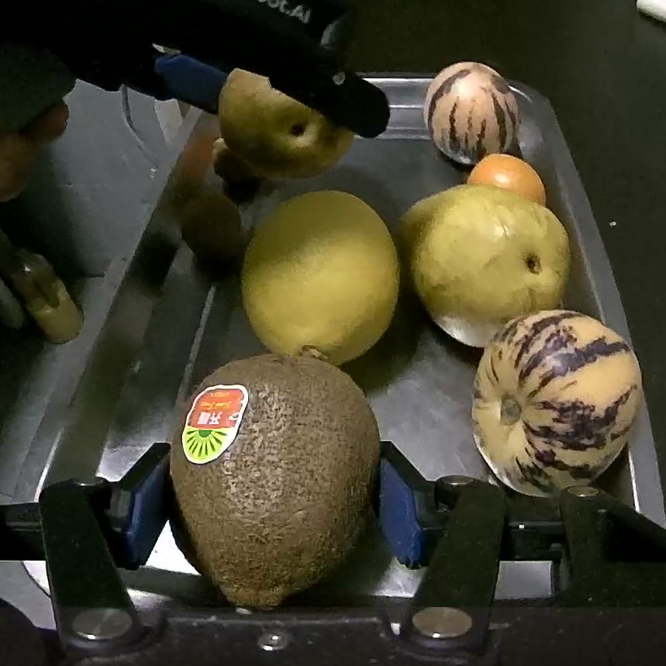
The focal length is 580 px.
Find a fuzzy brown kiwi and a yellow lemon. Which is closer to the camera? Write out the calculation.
Fuzzy brown kiwi: at (274, 479), depth ≈ 11.6 cm
Yellow lemon: at (319, 273), depth ≈ 18.2 cm
Depths: 11.6 < 18.2
Answer: fuzzy brown kiwi
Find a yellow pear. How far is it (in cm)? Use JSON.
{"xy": [488, 254], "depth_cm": 17.2}
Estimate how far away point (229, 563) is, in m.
0.113
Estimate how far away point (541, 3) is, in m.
0.424
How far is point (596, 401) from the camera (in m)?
0.133
